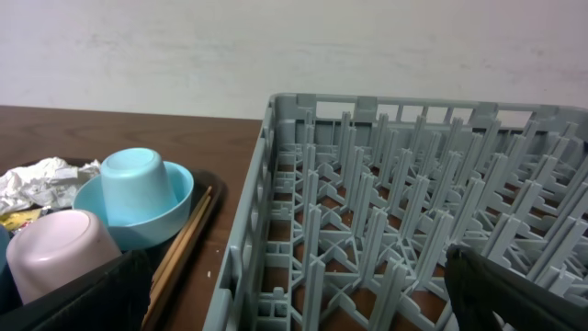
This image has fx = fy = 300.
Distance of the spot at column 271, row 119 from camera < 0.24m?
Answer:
nope
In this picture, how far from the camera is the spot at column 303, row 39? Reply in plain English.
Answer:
The range from the camera to the spot at column 303, row 39 is 0.512m.
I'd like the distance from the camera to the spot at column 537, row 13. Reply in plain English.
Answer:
The spot at column 537, row 13 has a depth from the camera of 0.461m.
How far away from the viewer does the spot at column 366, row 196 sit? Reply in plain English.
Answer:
From the viewpoint of this photo, the spot at column 366, row 196 is 0.301m away.
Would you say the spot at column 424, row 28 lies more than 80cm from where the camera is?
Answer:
nope
